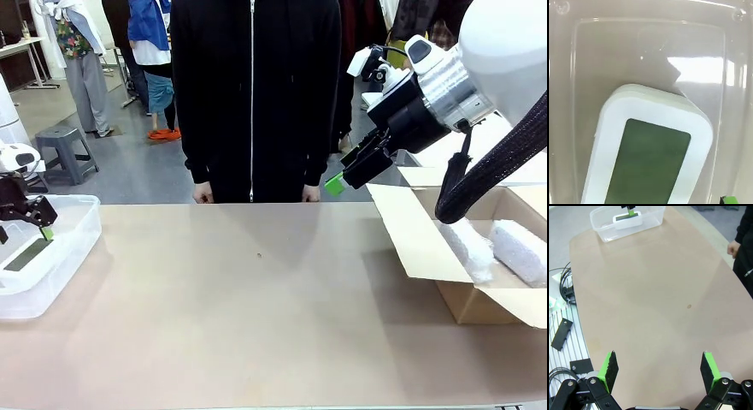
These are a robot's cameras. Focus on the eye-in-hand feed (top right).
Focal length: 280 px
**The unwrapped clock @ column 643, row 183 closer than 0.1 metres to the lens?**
no

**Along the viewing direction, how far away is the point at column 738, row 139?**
about 22 centimetres

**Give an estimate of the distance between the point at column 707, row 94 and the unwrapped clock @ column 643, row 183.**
about 9 centimetres

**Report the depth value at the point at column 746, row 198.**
about 24 centimetres

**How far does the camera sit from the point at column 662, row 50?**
about 21 centimetres

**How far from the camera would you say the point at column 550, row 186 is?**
about 22 centimetres

